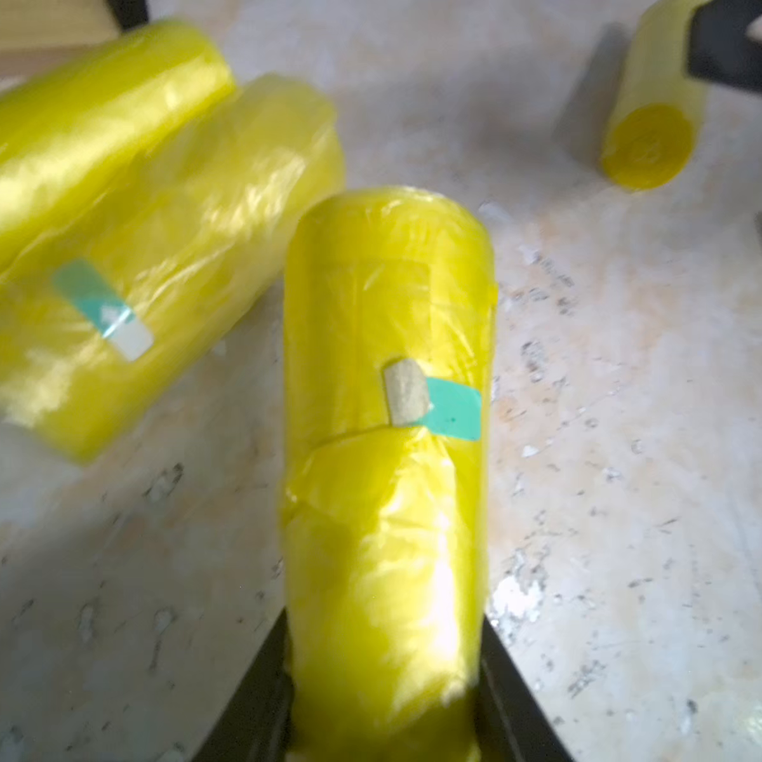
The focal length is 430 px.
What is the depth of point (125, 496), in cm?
14.8
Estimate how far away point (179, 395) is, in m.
0.163
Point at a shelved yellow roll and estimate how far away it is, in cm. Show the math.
Pixel: (655, 120)
Endpoints: (620, 81), (703, 105)
Apparent size = sqrt((703 - 620)^2 + (105 - 81)^2) = 86 px
Real size ≈ 5.2 cm
Distance from the camera = focal length * real size / apparent size = 430 * 5.2 / 86 = 26.0 cm
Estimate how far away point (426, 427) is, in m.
0.074
